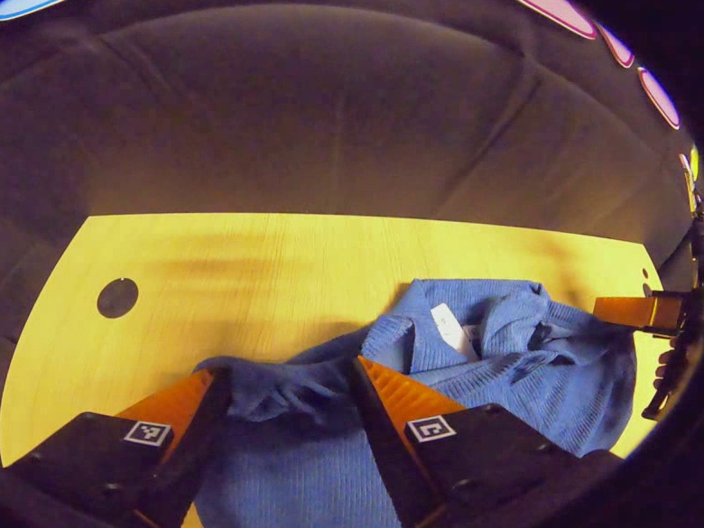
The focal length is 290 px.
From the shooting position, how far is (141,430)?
0.183 feet

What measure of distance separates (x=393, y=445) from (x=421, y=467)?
0.022m

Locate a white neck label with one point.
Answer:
(453, 328)

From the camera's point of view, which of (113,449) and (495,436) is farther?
(495,436)

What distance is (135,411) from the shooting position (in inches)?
2.82

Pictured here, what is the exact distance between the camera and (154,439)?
5.4 centimetres

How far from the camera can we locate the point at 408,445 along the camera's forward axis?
0.236 feet

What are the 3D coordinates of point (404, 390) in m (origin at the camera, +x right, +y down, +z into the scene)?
(0.026, 0.061, 0.114)

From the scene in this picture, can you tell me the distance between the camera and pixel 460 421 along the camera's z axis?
0.263ft

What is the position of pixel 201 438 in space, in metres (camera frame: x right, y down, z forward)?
(-0.046, 0.067, 0.070)

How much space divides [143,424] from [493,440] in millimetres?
110

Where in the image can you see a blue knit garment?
[521, 364]

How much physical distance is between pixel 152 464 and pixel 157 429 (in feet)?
0.061

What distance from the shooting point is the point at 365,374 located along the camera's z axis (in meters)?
0.133

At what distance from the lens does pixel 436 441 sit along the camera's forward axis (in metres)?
0.070

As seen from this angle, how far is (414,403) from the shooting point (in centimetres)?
10.3

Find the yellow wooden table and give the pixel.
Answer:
(268, 273)

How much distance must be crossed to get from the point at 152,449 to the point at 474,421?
0.100 meters
